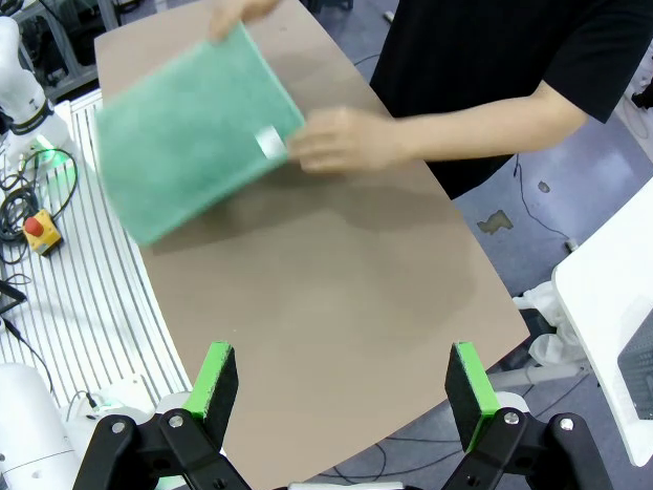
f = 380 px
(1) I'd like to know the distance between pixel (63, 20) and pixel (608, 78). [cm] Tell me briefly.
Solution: The distance separating pixel (63, 20) and pixel (608, 78) is roughly 261 cm.
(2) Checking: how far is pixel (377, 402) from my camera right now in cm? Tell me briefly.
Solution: The camera is separated from pixel (377, 402) by 59 cm.
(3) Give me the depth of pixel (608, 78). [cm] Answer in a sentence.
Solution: The estimated depth of pixel (608, 78) from the camera is 42 cm.
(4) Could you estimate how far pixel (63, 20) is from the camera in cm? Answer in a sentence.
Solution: Relative to the camera, pixel (63, 20) sits at a depth of 162 cm.
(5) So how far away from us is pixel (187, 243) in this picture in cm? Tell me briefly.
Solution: The image puts pixel (187, 243) at a depth of 65 cm.
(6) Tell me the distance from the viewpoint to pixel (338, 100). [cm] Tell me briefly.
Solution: The camera depth at pixel (338, 100) is 82 cm.
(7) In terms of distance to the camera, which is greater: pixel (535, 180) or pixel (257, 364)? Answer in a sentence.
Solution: Between pixel (535, 180) and pixel (257, 364), the greater distance from the camera belongs to pixel (535, 180).
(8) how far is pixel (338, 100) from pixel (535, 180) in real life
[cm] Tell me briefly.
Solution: Straight-line distance, pixel (535, 180) to pixel (338, 100): 165 cm.
